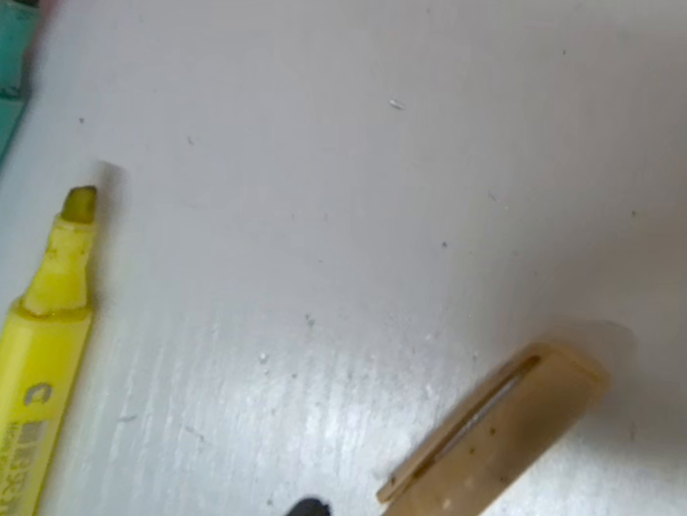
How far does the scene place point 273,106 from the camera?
5.84 inches

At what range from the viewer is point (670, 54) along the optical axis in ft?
0.373

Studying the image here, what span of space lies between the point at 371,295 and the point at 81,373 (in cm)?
7.1

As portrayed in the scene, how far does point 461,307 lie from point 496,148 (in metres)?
0.032

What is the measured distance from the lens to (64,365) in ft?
0.554

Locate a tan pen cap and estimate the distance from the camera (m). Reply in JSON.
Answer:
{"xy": [490, 459], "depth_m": 0.131}

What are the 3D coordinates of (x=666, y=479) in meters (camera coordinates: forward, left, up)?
(0.127, -0.065, -0.043)

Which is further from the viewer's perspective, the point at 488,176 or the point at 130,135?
the point at 130,135

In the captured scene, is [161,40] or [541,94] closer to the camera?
[541,94]

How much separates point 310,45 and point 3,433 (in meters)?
0.098

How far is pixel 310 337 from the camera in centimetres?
15.3

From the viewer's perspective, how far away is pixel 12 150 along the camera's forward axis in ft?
0.577

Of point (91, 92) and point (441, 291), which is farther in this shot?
point (91, 92)

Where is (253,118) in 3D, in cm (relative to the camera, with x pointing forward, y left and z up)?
(15.1, 1.7, 2.9)

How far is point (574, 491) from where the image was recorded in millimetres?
135

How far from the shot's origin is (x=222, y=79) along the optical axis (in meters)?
0.152

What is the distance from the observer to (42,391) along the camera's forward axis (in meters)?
0.169

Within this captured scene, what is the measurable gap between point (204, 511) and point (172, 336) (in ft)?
0.121
